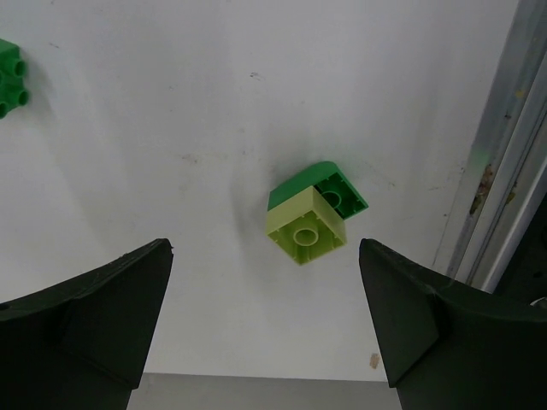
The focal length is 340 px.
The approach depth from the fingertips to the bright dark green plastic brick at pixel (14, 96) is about three inches.
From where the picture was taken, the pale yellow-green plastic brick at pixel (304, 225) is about seven inches away.
